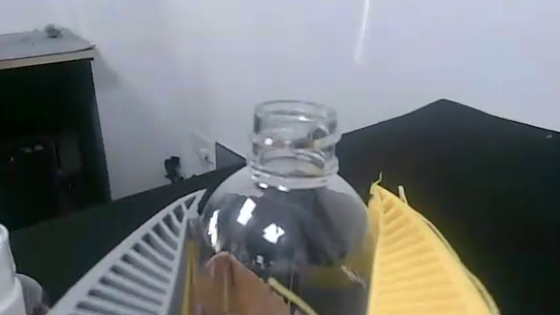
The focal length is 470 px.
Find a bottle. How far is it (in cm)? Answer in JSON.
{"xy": [285, 240], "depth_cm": 10.4}
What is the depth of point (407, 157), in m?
0.638
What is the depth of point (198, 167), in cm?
159.0
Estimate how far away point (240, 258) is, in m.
0.104
